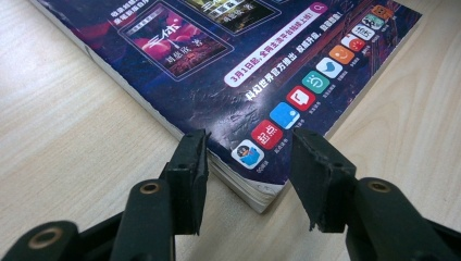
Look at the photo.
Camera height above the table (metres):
0.11
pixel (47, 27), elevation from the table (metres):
0.00
